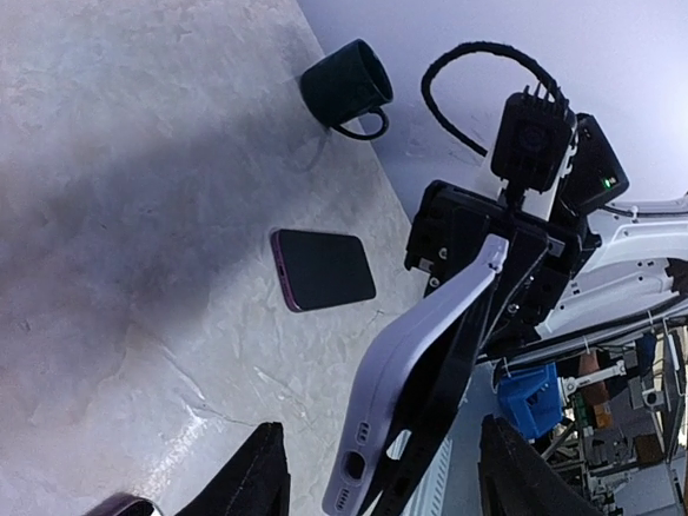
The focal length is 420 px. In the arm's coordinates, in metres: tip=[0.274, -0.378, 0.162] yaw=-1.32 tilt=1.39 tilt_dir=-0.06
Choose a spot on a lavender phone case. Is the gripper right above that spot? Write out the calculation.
Lavender phone case: pixel (440, 345)
Where the gripper would land: (383, 440)
Error right in the picture: about 0.003 m
Error up in the picture: about 0.023 m
Picture right, in the arm's axes = (cos(yaw), sin(yaw)) = (cos(-1.32), sin(-1.32)) = (0.248, -0.969)
Picture up, in the arm's axes = (-sin(yaw), cos(yaw)) = (0.969, 0.248)
Move = error right * picture right + error up * picture up = 0.003 * (0.248, -0.969) + 0.023 * (0.969, 0.248) = (0.023, 0.003) m
New position = tip + move = (0.274, -0.378) + (0.023, 0.003) = (0.297, -0.375) m
Distance to move = sqrt(0.023^2 + 0.003^2) = 0.023 m
Lined up (within 0.02 m)? 0.023 >= 0.02, so no
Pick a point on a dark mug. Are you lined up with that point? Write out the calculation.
Dark mug: pixel (345, 86)
Where the gripper would land: (383, 440)
Error right in the picture: about 0.077 m (measured parallel to the ground, though from here the point appears left of the landing spot)
Error up in the picture: about 0.412 m
Picture right, in the arm's axes = (cos(yaw), sin(yaw)) = (cos(-1.32), sin(-1.32)) = (0.248, -0.969)
Picture up, in the arm's axes = (-sin(yaw), cos(yaw)) = (0.969, 0.248)
Move = error right * picture right + error up * picture up = 0.077 * (0.248, -0.969) + 0.412 * (0.969, 0.248) = (0.418, 0.028) m
New position = tip + move = (0.274, -0.378) + (0.418, 0.028) = (0.692, -0.350) m
Distance to move = sqrt(0.418^2 + 0.028^2) = 0.419 m
Lined up (within 0.02 m)? 0.419 >= 0.02, so no
